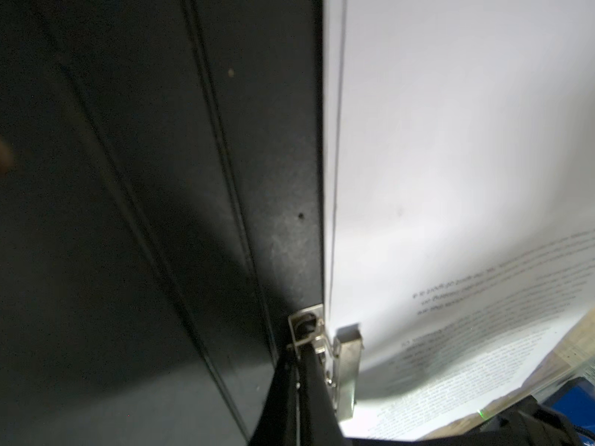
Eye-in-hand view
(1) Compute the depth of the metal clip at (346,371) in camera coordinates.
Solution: The distance from the camera to the metal clip at (346,371) is 10.8 centimeters.
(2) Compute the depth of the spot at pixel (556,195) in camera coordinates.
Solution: The distance from the camera to the spot at pixel (556,195) is 8.7 centimeters.
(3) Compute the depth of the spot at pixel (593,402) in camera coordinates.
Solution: The distance from the camera to the spot at pixel (593,402) is 40.8 centimeters.
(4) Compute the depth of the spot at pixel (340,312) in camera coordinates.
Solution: The distance from the camera to the spot at pixel (340,312) is 9.0 centimeters.
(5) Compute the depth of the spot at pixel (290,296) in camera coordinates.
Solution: The distance from the camera to the spot at pixel (290,296) is 8.3 centimeters.
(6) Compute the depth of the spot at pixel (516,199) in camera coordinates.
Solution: The distance from the camera to the spot at pixel (516,199) is 8.1 centimeters.
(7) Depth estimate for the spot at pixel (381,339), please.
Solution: In camera coordinates, the spot at pixel (381,339) has a depth of 11.0 centimeters.
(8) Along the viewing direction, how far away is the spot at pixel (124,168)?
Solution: The estimated depth of the spot at pixel (124,168) from the camera is 5.0 centimeters.
